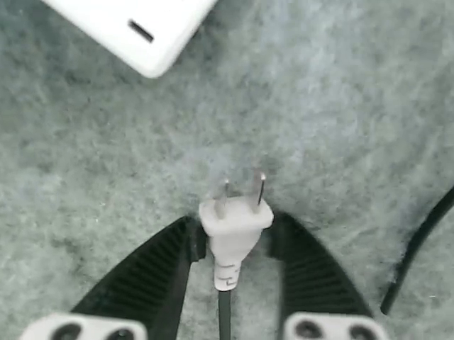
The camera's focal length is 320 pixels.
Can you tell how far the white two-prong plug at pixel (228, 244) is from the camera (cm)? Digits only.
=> 11.1
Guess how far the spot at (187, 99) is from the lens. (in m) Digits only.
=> 0.102
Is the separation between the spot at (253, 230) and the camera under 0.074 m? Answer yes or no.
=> No
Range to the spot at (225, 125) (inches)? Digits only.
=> 4.2
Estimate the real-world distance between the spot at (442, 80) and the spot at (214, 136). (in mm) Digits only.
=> 75
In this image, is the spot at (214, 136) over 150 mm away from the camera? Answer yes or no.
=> No
